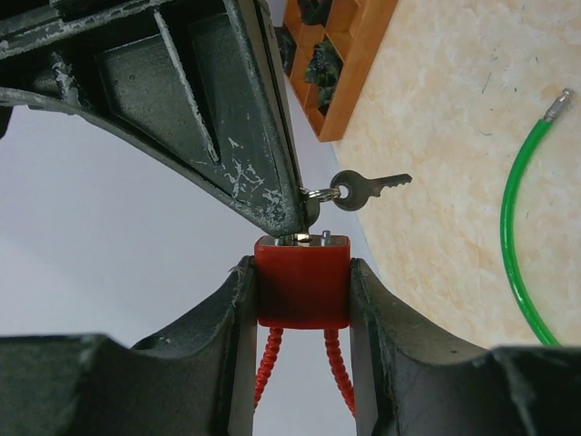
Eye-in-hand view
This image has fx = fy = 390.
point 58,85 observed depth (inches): 5.0
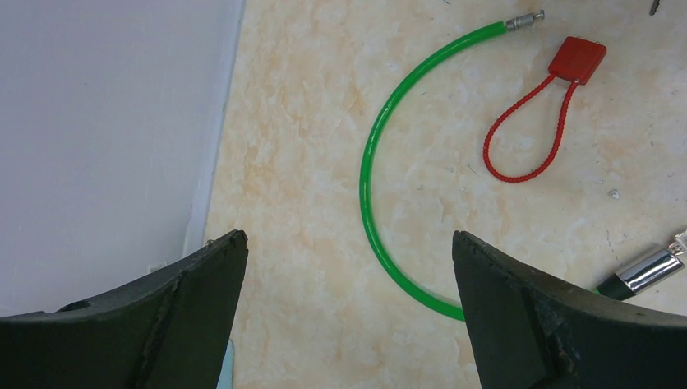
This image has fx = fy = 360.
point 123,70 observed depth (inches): 19.3
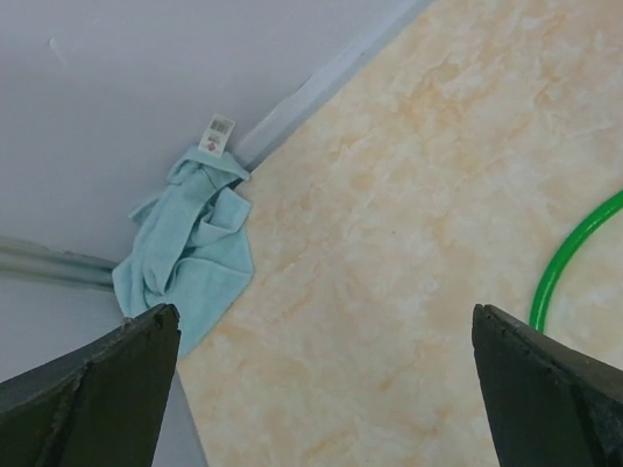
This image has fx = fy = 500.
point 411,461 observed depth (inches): 17.3
